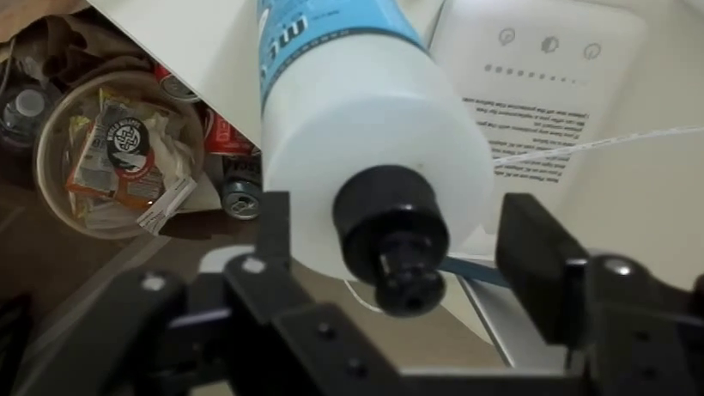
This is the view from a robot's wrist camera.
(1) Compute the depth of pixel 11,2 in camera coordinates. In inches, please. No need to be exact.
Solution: Approx. 38 in.
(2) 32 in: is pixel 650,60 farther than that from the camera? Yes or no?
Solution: No.
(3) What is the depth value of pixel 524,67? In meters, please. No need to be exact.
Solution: Approx. 0.33 m.
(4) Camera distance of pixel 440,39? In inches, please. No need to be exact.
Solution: Approx. 13 in.
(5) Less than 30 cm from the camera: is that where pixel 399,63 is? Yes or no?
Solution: Yes.
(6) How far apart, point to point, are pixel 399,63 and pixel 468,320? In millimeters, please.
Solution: Approx. 327 mm.
